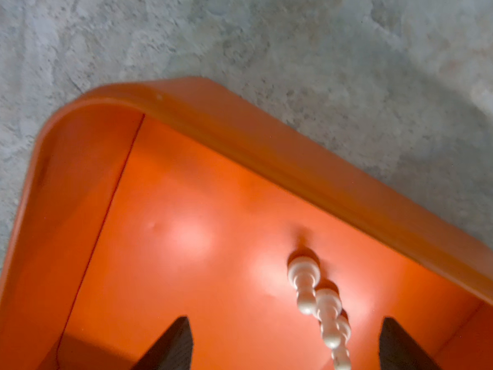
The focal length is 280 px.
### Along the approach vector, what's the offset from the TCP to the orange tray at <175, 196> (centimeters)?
4.7 centimeters.

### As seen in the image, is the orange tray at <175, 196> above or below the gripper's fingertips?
Above.

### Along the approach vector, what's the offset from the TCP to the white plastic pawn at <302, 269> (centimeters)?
3.5 centimeters.

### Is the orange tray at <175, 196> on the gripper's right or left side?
Left.

